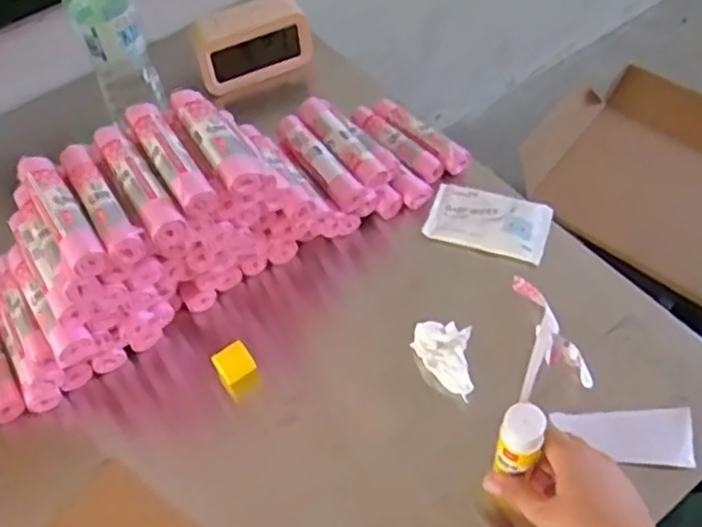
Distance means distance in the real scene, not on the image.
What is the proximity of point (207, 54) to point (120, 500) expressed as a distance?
0.502m

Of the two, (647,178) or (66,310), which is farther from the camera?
(647,178)

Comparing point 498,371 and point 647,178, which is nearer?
point 498,371

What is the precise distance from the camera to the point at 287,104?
939 mm

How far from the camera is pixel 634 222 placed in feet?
4.099

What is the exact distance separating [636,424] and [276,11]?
0.591 meters

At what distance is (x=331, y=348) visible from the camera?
80.7 cm

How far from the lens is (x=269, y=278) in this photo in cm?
73.8

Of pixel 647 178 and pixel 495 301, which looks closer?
pixel 495 301

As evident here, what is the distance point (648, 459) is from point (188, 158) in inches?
17.53

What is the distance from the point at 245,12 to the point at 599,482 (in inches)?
24.83

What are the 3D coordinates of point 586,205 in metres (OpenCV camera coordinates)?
(0.422, -0.103, 1.295)

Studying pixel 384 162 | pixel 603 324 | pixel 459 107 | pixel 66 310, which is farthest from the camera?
pixel 459 107

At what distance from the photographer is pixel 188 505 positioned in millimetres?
806

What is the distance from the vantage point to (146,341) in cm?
67.4

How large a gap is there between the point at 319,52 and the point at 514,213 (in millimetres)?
338

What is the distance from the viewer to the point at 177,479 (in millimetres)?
805

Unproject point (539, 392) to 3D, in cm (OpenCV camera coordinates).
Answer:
(16.6, 11.4, 63.7)

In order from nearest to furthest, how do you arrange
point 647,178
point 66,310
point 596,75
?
point 66,310, point 647,178, point 596,75

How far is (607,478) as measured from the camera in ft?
1.634

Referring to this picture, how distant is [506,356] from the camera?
724 millimetres

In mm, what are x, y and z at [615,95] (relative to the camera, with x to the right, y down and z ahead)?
(526, -335, 1436)

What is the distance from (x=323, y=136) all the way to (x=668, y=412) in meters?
0.407
